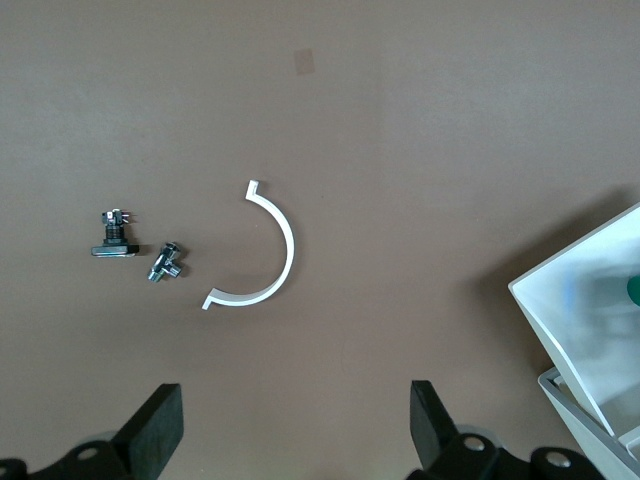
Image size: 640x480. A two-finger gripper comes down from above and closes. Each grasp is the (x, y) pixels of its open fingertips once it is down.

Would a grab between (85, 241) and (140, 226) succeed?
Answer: No

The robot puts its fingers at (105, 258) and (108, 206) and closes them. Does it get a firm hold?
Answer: Yes

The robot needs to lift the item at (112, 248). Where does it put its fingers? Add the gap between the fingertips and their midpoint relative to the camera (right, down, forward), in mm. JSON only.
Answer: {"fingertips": [[115, 261], [117, 205]], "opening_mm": 80, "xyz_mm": [-291, -15, 542]}

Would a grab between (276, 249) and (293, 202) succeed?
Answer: Yes

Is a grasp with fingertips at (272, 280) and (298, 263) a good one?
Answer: No

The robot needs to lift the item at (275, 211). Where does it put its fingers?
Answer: [[277, 264], [296, 272]]

